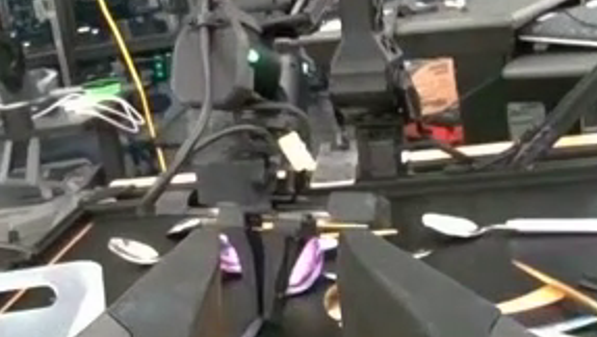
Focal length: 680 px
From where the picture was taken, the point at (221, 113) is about 47.9 cm away.
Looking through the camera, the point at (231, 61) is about 45.5 cm away.
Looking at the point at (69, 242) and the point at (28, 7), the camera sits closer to the point at (69, 242).
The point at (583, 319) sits 48.2 cm from the camera.
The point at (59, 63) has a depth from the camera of 345.6 cm.
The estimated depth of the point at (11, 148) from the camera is 307.8 cm.
